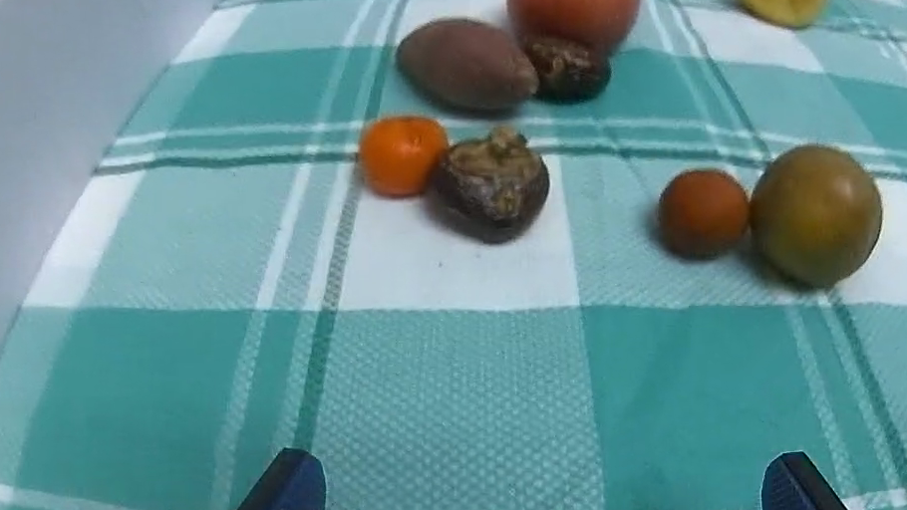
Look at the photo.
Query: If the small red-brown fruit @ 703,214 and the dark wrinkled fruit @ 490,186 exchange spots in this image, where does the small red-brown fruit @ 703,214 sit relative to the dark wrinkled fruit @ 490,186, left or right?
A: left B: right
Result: A
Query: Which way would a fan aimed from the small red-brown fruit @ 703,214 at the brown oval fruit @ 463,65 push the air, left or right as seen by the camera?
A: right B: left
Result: B
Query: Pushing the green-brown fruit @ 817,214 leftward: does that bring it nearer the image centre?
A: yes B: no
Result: A
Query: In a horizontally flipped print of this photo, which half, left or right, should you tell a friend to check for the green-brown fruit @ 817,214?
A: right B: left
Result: B
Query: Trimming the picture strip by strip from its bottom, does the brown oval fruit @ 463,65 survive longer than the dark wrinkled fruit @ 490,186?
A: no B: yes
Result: B
